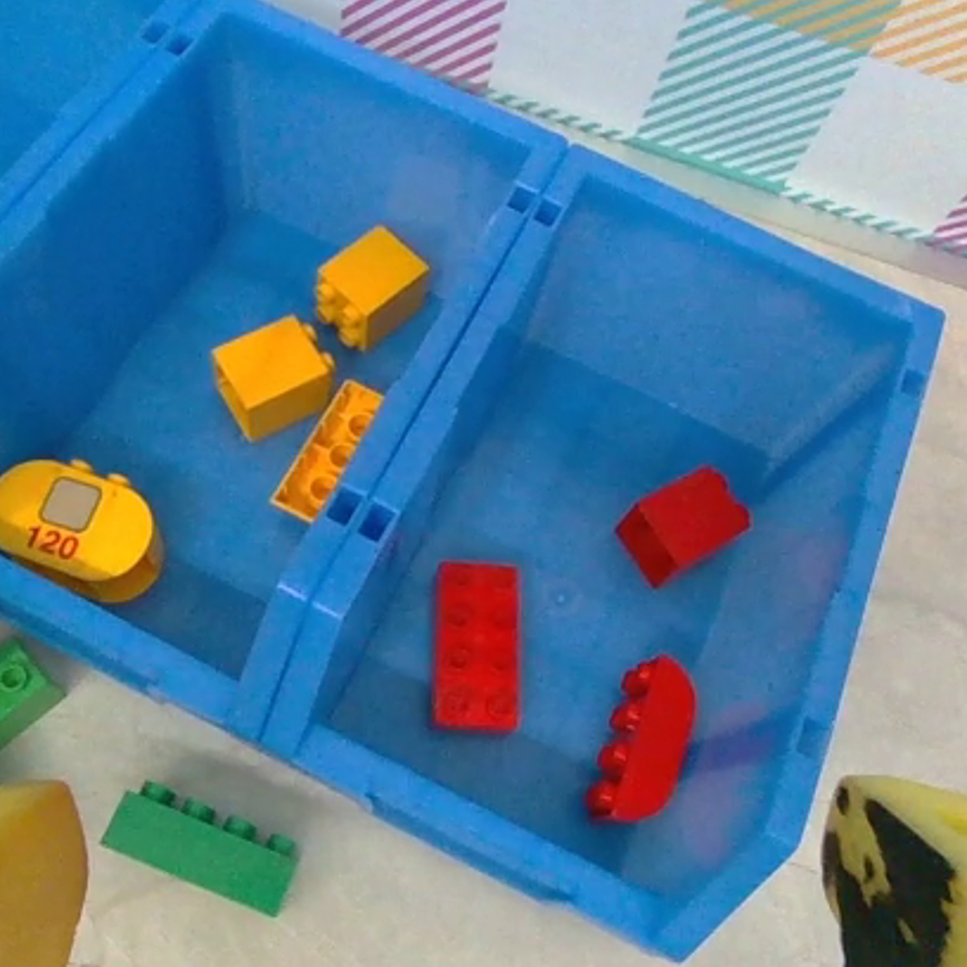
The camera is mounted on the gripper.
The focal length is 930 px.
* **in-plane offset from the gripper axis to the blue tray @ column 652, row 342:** right by 8.9 centimetres, then down by 5.3 centimetres
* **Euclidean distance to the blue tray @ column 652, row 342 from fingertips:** 33.5 centimetres
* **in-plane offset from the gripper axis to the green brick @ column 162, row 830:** left by 9.5 centimetres, then down by 17.1 centimetres
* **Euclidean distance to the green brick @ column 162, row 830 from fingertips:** 25.1 centimetres
